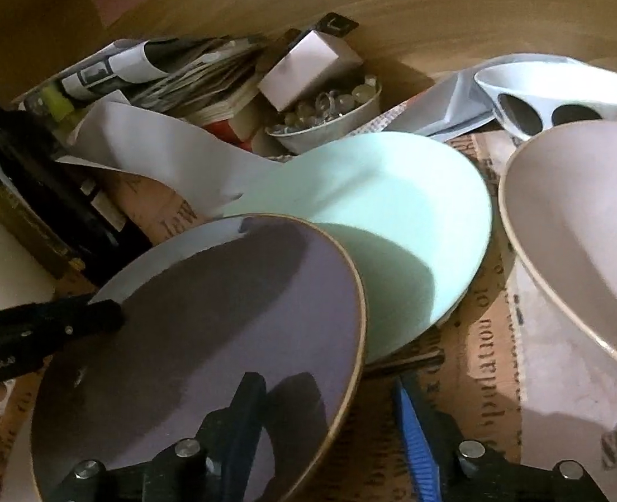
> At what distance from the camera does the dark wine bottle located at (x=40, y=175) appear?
21.1 cm
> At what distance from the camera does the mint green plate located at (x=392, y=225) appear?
18.8 cm
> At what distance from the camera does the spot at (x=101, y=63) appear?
21.3 cm
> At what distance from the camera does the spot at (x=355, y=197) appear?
21.9 cm
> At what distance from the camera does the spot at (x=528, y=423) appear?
8.7 cm
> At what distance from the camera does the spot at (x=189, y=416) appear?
13.4 cm
